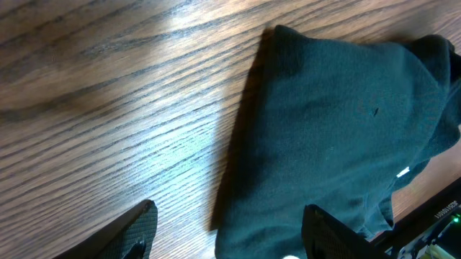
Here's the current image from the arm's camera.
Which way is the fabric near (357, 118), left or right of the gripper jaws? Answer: right
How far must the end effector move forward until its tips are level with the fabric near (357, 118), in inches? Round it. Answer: 3 in from the fingertips.
